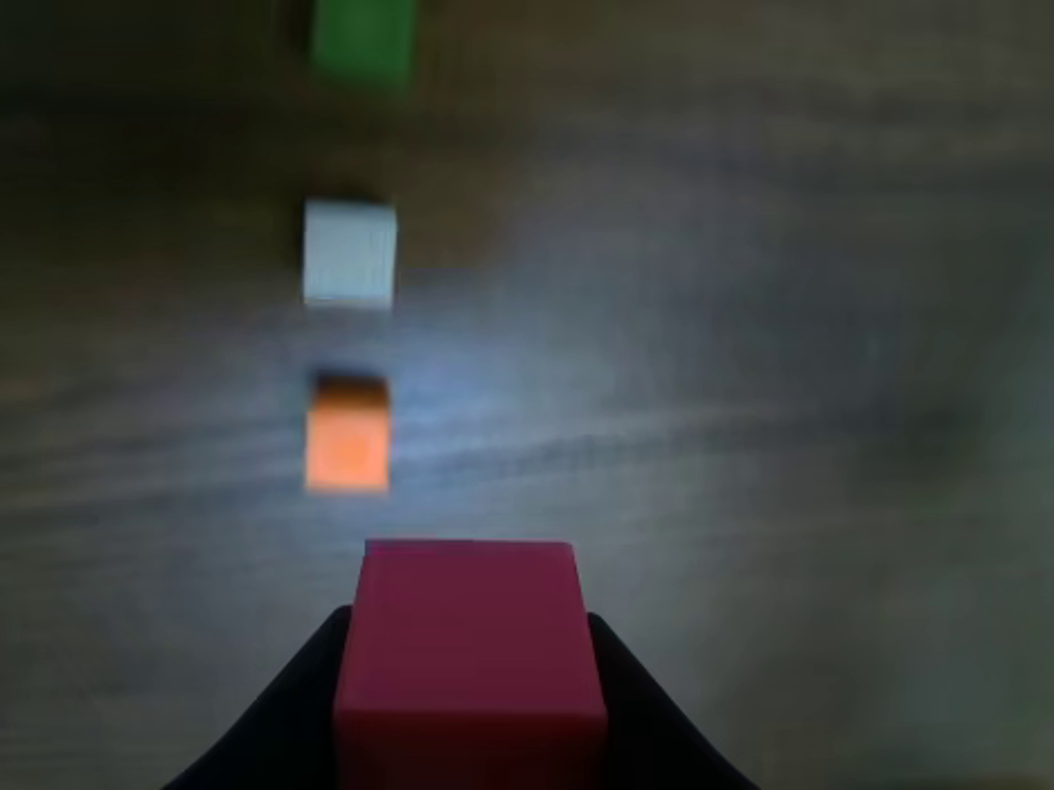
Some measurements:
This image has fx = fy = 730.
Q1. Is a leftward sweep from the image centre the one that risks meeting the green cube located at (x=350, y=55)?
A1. yes

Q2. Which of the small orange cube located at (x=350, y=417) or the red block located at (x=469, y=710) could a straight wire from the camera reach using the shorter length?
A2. the red block

